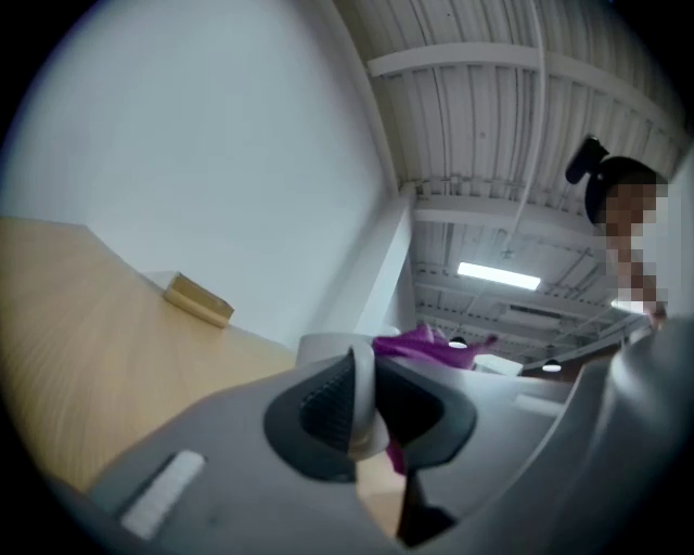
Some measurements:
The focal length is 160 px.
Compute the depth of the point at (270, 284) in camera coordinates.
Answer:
771 mm
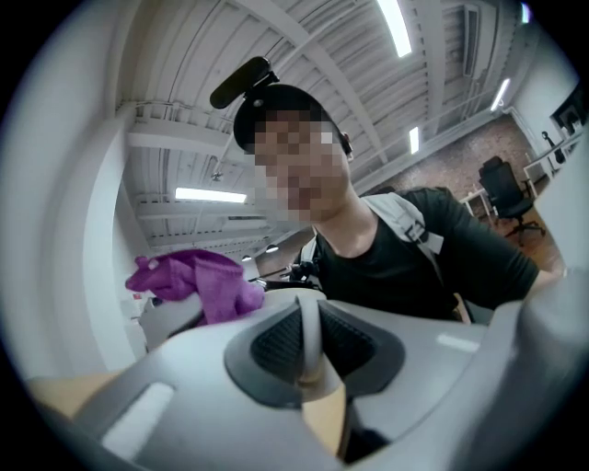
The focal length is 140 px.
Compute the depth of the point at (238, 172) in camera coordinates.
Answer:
2417 mm
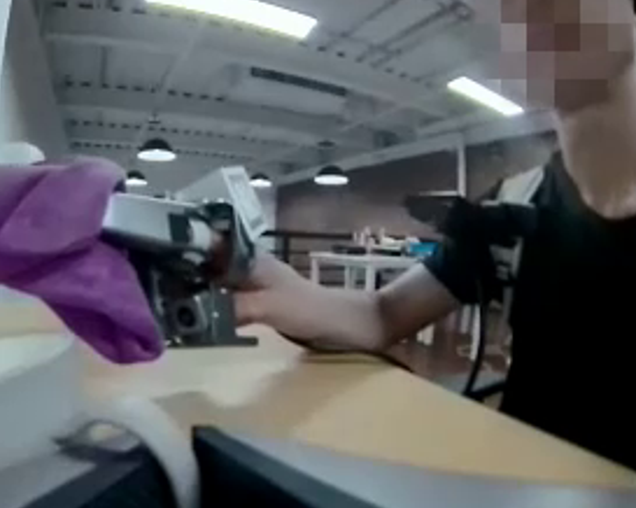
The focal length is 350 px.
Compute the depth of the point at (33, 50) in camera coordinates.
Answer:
1996 mm
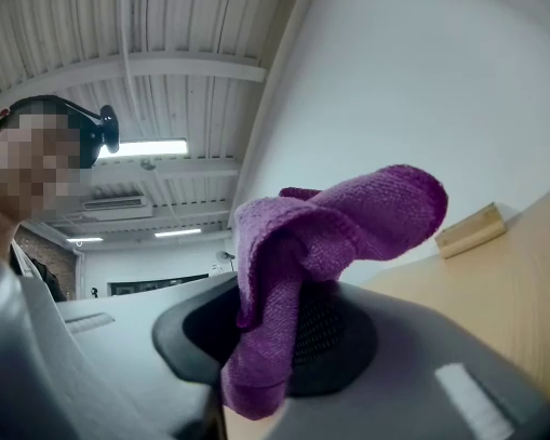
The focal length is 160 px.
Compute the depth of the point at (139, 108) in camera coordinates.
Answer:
1326 mm
